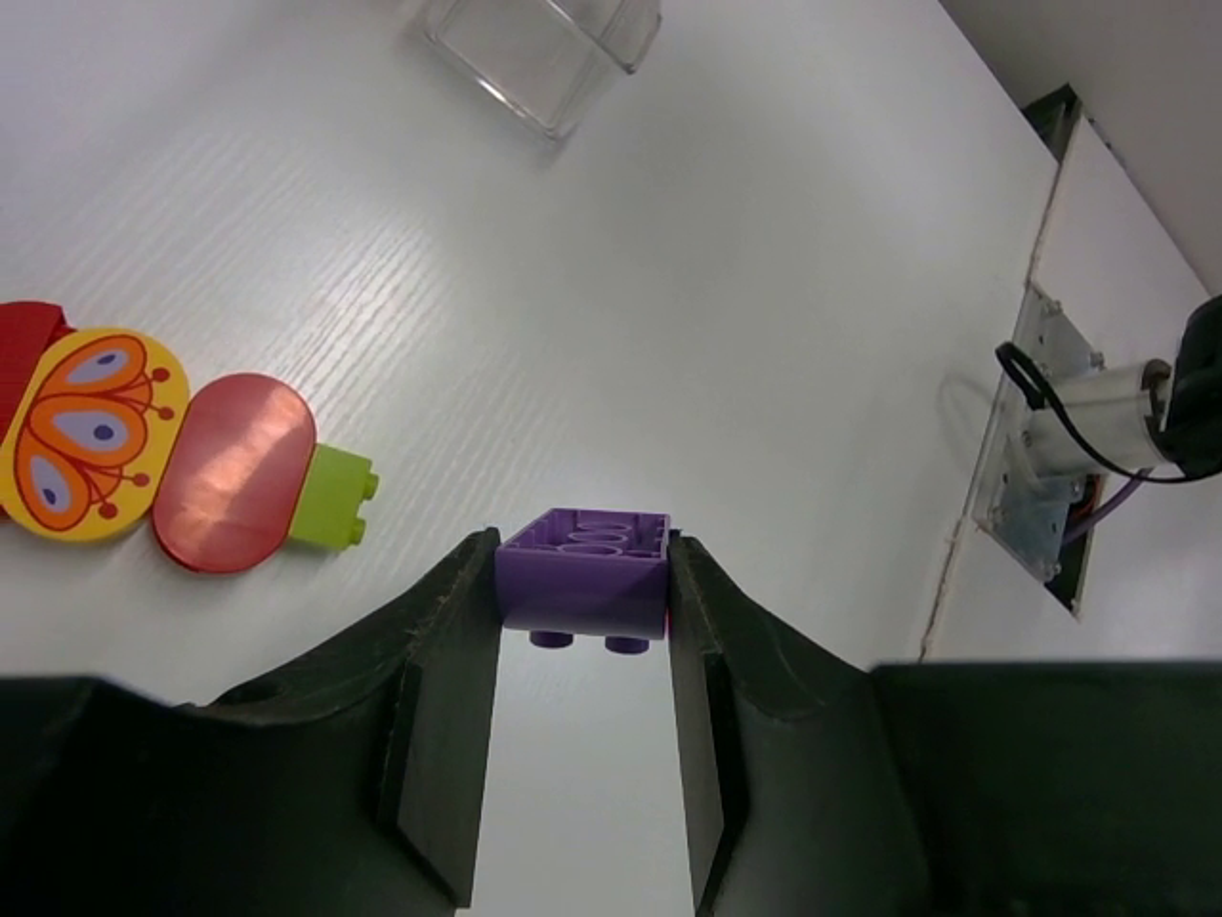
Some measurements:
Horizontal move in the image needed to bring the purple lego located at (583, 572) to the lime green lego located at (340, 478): left.
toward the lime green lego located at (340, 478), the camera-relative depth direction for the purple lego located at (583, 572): farther
